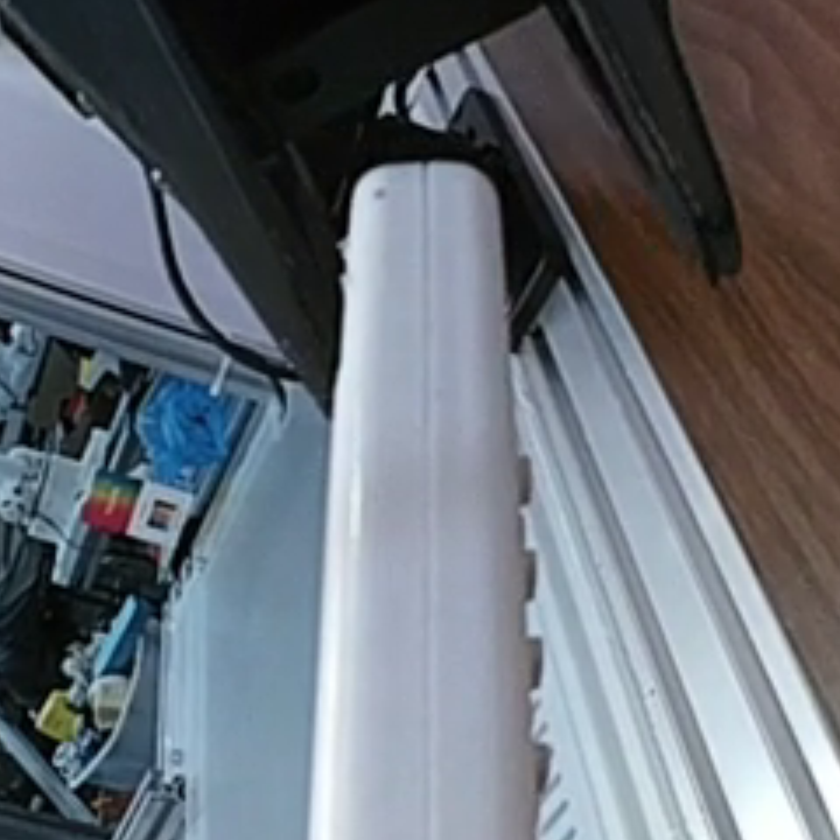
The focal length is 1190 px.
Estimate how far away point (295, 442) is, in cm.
77.2
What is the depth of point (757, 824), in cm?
27.3
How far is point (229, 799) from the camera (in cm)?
65.9
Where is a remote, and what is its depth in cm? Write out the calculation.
Position in the image: (414, 617)
Edges: (320, 652), (526, 652)
Apparent span = 526 - 320 = 206 px
Physical span ≈ 1.5 cm
Depth = focal length * physical span / apparent span = 1190 * 1.5 / 206 = 8.7 cm
